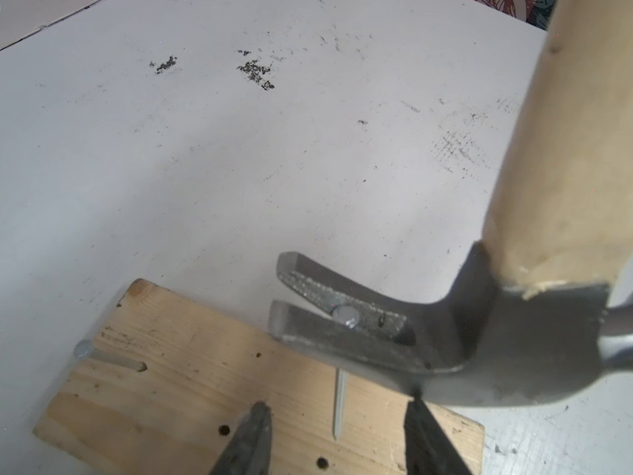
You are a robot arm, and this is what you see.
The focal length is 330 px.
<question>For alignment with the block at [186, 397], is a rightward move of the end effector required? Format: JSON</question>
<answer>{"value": false}</answer>
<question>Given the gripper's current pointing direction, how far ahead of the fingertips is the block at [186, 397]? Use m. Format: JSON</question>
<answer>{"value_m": 0.046}</answer>
